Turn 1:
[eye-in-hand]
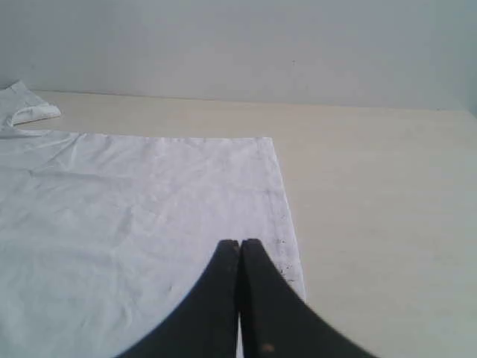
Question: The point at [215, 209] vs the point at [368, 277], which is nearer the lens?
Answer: The point at [368, 277].

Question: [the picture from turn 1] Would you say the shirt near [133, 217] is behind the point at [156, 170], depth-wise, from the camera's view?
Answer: No.

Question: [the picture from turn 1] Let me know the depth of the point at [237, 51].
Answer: 626 millimeters.

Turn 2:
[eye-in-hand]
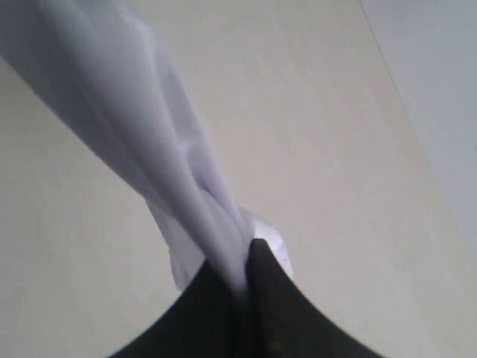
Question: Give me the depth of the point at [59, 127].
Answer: 366 millimeters.

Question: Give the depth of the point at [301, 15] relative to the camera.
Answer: 528 millimeters.

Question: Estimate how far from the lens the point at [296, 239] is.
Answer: 472 millimeters.

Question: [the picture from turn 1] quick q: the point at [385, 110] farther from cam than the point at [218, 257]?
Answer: Yes.

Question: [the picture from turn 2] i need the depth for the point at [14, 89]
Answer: 352 millimeters.

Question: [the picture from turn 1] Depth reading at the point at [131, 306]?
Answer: 309 millimeters.

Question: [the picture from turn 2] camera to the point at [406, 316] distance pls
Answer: 537 millimeters.

